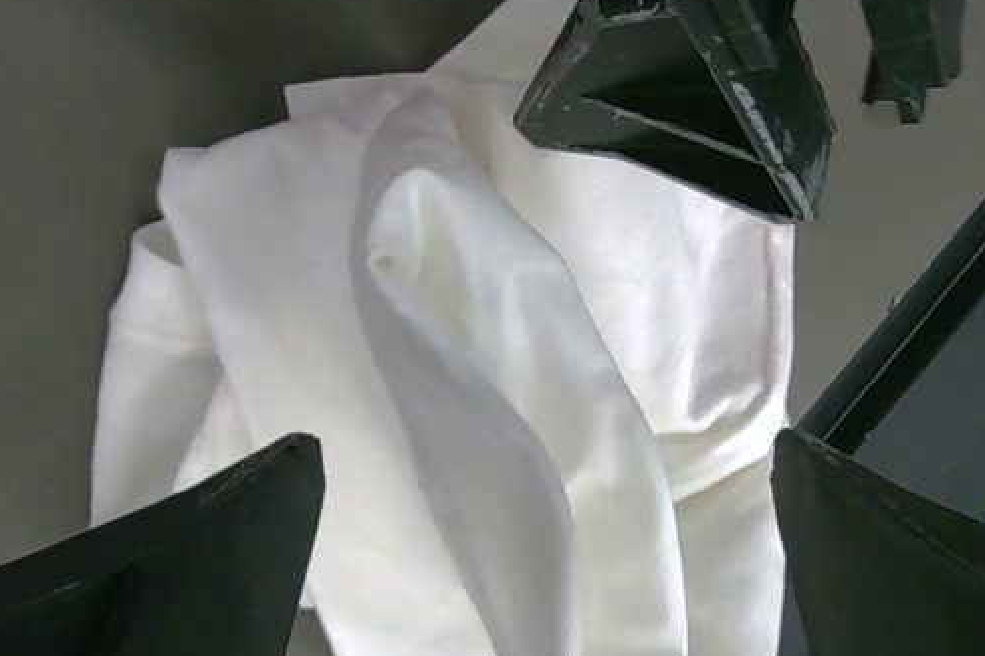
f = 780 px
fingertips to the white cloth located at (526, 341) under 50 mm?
yes
